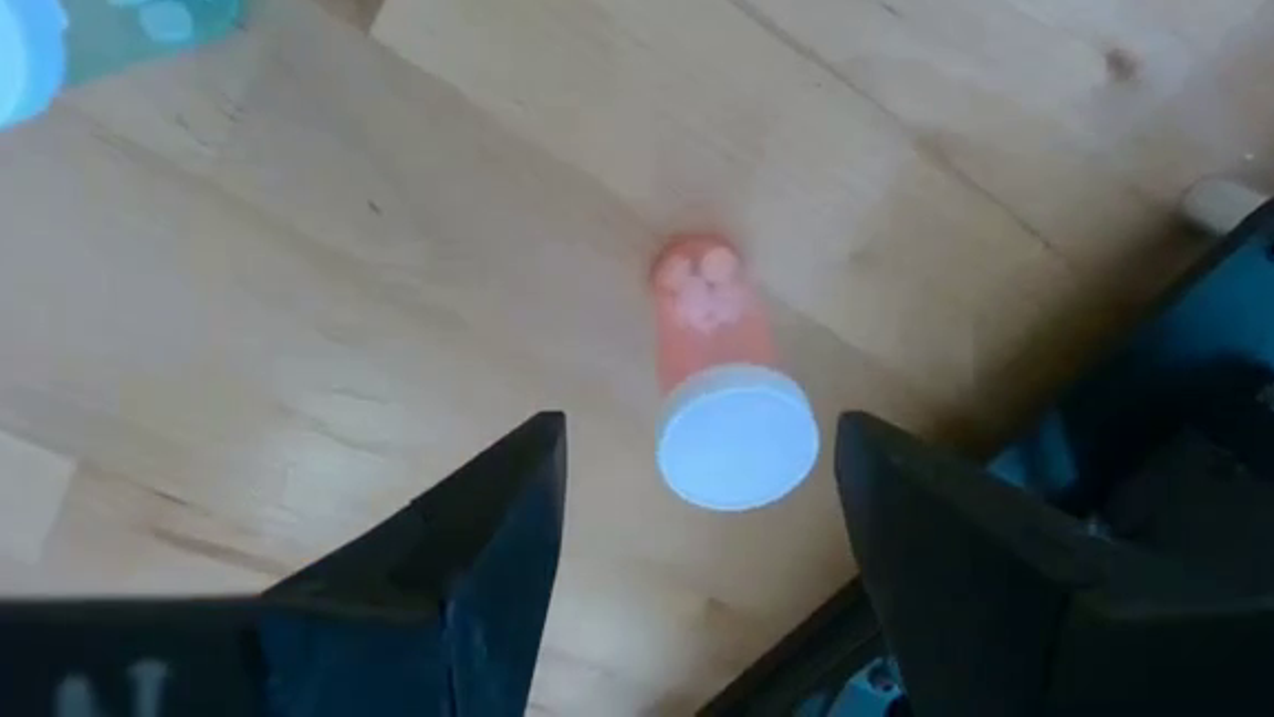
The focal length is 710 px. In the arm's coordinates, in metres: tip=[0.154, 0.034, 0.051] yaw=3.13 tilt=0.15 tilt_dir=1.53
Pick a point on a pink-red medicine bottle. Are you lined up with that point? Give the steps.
Pink-red medicine bottle: at (704, 341)
Going straight down, the gripper lands at: (713, 418)
Gap right in the image ≈ 0.000 m
Gap up in the image ≈ 0.001 m
Image right, in the arm's axes = (cos(yaw), sin(yaw)) = (cos(3.13), sin(3.13)) = (-1.000, 0.012)
Image up, in the arm's axes = (-sin(yaw), cos(yaw)) = (-0.012, -1.000)
Move = gap right × image right + gap up × image up = 0.000 × (-1.000, 0.012) + 0.001 × (-0.012, -1.000) = (0.000, -0.001) m
New position = tip + move = (0.154, 0.034) + (0.000, -0.001) = (0.154, 0.033) m
Length of the move = √(0.000² + (-0.001)²) = 0.001 m
Lined up (within 0.02 m)? 0.001 < 0.02, so yes
